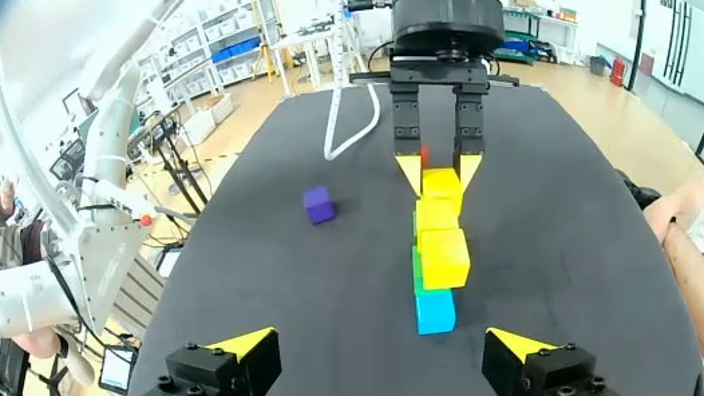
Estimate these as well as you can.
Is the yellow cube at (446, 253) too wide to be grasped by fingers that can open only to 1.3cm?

Yep

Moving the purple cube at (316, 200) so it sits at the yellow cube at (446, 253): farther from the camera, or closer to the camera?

closer

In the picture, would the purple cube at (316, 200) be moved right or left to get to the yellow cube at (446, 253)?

right

